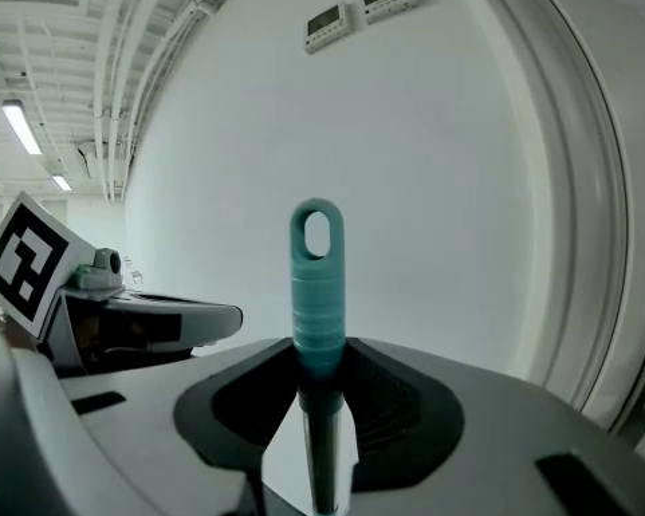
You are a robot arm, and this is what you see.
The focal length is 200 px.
Please tell me whether the spot at column 338, row 117 or the spot at column 416, row 235 is farther from the camera.
=> the spot at column 338, row 117
I'd like to know which is nearer the camera: the spot at column 381, row 248 or the spot at column 251, row 134.
=> the spot at column 381, row 248
How far away from the viewer does the spot at column 327, row 173 sit? No need to be exact.
=> 273mm
So how far away from us is the spot at column 448, row 164 in this picture? No need to be exact.
=> 180mm
